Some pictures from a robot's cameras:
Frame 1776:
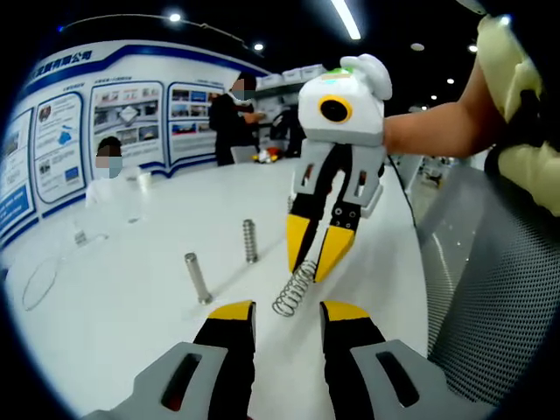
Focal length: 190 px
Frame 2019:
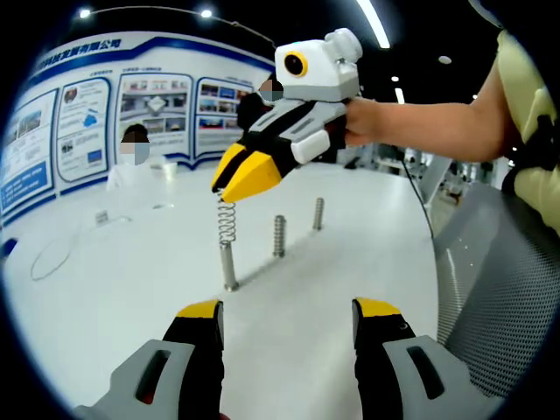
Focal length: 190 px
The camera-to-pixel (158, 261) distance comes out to 0.2 m.
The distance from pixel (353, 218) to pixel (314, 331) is 0.3 m.
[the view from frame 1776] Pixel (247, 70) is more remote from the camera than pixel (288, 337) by 2.4 m.
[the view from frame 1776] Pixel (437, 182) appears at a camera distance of 3.3 m.
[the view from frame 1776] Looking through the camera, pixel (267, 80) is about 2.2 m away.
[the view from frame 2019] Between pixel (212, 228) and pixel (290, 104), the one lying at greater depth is pixel (212, 228).
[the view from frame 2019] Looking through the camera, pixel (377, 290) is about 0.2 m away.
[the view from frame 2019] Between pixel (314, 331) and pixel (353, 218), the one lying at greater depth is pixel (353, 218).
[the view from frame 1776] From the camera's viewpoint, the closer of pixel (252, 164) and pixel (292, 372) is pixel (292, 372).
